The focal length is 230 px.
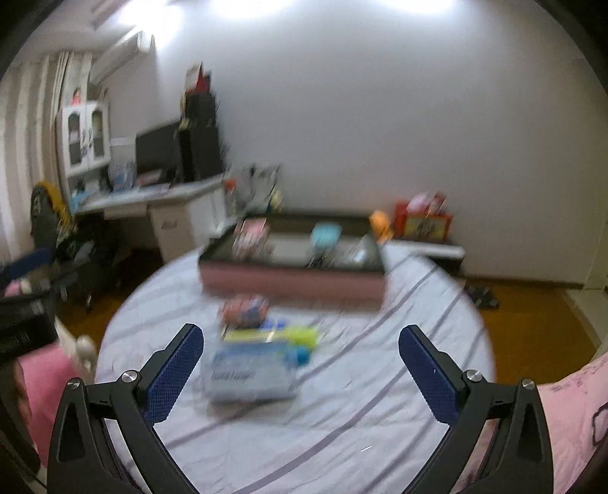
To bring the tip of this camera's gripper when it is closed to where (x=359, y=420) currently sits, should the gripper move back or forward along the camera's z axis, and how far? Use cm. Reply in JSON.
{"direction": "forward", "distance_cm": 3.6}

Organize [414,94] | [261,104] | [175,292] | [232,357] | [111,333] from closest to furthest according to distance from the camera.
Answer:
[232,357]
[111,333]
[175,292]
[414,94]
[261,104]

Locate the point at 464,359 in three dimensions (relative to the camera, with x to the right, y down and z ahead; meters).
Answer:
(0.189, 0.113, 0.201)

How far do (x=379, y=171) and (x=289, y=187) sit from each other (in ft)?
1.907

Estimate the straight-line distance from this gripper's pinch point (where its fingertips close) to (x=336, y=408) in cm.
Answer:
11.3

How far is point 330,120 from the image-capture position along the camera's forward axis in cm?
121.2

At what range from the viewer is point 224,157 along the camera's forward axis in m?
1.448

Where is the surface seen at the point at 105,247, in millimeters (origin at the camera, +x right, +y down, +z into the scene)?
(-1547, -107, 1396)

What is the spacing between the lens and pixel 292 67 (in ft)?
3.545

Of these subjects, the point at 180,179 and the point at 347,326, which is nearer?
the point at 347,326

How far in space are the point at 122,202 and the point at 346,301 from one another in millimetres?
1529

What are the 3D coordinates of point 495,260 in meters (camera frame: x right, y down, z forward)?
(1.524, -0.001, 1.349)

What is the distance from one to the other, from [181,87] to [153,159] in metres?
0.600

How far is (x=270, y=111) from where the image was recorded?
124.6 centimetres

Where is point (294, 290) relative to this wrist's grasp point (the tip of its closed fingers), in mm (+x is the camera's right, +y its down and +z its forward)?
(-7, 4, 191)

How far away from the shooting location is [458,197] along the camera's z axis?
124.1 centimetres

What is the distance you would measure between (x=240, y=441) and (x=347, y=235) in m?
0.431

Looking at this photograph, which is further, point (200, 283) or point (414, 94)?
point (414, 94)

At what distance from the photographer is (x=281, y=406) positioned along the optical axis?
0.183m

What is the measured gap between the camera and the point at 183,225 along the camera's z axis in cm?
112.9

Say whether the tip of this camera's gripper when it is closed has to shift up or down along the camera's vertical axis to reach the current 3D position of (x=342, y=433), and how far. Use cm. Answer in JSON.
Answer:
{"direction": "down", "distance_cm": 10.8}

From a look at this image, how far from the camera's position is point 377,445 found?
0.459ft

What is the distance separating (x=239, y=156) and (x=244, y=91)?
1.523 ft

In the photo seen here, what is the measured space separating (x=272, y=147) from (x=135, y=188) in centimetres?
130.6

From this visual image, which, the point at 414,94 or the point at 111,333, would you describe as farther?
the point at 414,94

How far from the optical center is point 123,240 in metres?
2.021

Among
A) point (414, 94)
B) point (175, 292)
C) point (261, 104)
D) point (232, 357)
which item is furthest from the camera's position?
point (261, 104)
